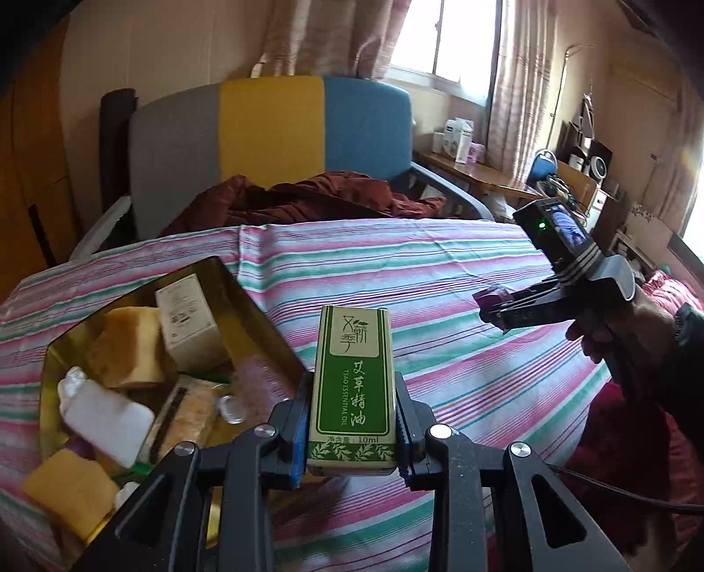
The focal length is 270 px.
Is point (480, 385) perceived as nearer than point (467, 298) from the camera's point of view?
Yes

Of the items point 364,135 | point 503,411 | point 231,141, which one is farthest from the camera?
point 364,135

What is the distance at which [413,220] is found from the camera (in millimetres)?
562

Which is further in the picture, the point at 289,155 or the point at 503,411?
the point at 289,155

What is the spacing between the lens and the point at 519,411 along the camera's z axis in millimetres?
239

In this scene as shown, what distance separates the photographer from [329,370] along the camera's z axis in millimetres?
104

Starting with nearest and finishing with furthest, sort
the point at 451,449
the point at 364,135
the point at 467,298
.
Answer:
the point at 451,449, the point at 467,298, the point at 364,135

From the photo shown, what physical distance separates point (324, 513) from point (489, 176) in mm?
1392

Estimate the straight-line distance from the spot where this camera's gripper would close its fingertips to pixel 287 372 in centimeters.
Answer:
10.1

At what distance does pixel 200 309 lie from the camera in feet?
0.771

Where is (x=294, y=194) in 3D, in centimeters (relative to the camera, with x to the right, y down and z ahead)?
(-12.9, -26.3, 58.1)

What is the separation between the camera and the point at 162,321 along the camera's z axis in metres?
0.219

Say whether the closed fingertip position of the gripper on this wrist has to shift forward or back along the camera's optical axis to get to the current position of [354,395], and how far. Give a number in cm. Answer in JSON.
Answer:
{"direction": "back", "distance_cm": 3.3}

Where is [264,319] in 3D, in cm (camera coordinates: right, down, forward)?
(-7.7, 1.0, 23.5)

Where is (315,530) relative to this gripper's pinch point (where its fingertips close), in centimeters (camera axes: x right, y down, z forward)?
(-2.6, 13.3, 2.1)

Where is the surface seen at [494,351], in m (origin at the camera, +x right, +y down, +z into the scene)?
(0.183, 0.055, 0.305)

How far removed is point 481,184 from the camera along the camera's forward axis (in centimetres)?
92.2

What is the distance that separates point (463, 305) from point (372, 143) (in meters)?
0.843

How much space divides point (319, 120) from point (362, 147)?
0.200 m

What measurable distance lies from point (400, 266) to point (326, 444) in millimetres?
363

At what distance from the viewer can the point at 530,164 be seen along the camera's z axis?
1.337 m

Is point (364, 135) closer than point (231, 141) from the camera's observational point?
No

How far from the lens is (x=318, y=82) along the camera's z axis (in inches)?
28.90

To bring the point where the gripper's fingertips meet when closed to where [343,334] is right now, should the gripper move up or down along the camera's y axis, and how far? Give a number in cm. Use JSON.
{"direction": "up", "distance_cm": 2.4}

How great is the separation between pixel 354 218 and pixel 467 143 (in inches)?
39.68

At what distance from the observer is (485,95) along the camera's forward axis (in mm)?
1101

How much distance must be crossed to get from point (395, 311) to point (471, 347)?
107 mm
